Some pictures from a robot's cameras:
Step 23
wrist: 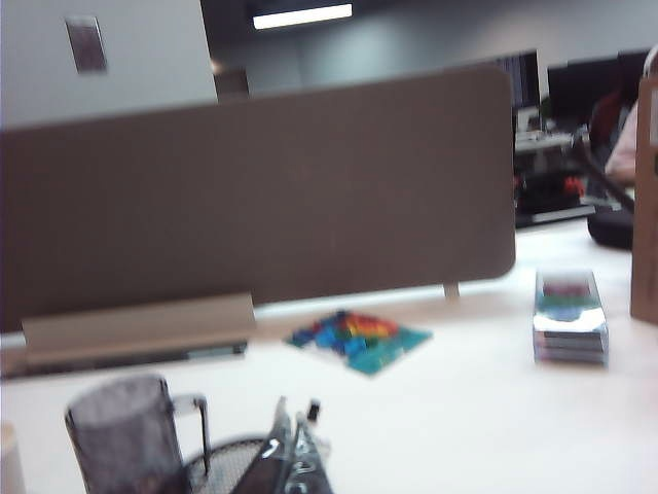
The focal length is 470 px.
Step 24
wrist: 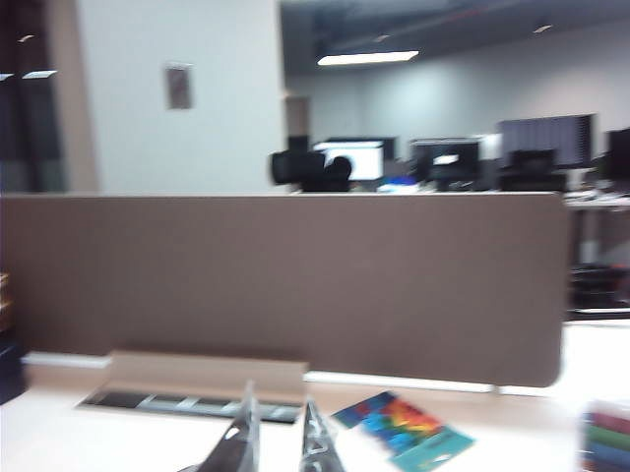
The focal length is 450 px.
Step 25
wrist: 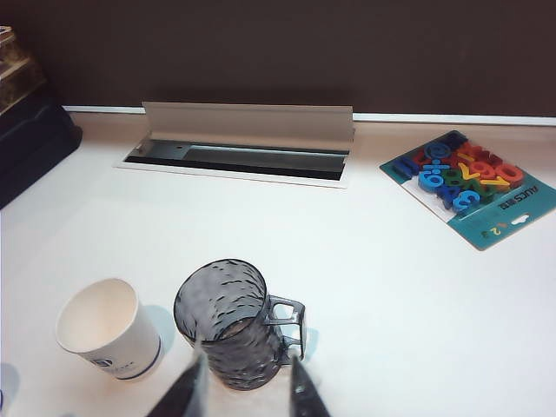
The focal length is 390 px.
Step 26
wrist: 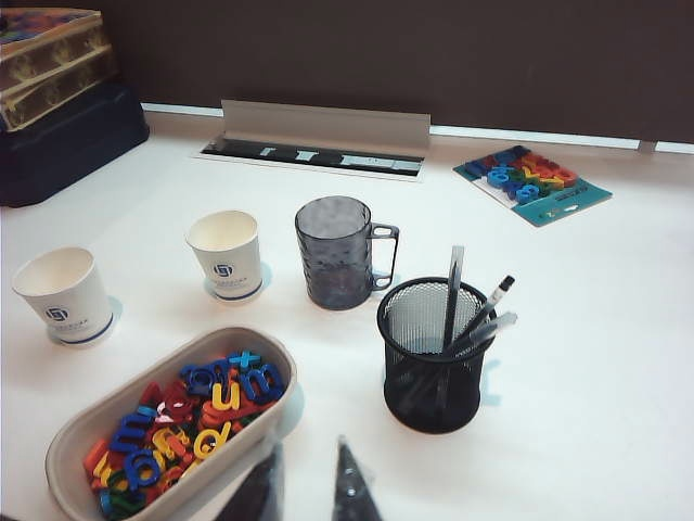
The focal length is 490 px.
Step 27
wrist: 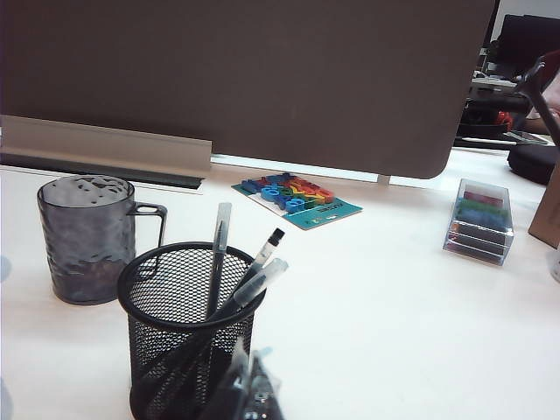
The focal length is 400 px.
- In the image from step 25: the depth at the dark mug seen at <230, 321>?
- about 400 mm
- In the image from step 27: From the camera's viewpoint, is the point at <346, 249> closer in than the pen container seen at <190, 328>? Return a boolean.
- false
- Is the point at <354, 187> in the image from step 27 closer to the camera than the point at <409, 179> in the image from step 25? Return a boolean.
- false
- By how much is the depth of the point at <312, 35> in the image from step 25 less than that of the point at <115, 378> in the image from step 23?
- 99 mm
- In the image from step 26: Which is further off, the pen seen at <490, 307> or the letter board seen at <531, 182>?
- the letter board
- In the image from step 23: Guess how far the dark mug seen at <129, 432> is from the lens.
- about 349 mm
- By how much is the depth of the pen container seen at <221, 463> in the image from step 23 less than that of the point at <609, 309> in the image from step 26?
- 93 mm
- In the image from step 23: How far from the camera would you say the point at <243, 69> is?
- about 5359 mm
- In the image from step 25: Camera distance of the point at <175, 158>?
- about 648 mm
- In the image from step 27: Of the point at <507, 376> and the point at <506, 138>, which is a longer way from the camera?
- the point at <506, 138>
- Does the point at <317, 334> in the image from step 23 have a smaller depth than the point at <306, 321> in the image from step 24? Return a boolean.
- true
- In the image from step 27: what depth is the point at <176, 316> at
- about 298 mm
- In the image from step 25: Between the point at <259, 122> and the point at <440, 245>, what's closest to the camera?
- the point at <440, 245>
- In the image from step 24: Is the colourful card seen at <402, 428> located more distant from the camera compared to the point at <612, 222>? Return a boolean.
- false
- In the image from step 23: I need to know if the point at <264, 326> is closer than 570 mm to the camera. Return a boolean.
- false
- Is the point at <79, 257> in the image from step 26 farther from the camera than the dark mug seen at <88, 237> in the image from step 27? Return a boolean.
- true
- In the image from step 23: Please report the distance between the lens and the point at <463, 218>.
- about 729 mm
